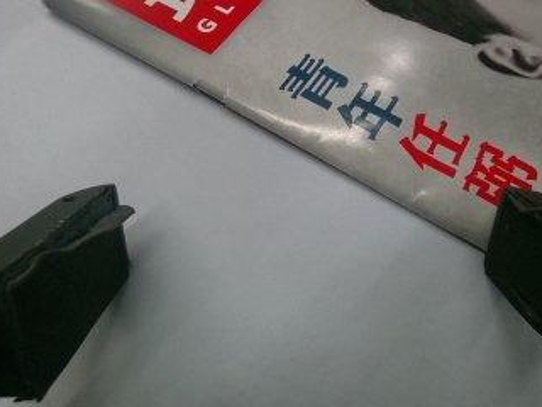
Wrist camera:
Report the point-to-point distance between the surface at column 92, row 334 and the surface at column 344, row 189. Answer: 7.4 centimeters
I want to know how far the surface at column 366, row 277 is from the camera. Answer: 9.3 centimeters
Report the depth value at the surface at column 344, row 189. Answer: 10.2 centimeters
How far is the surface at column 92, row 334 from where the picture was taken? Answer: 9.0 centimeters
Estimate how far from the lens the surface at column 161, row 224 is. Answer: 10.0 centimeters
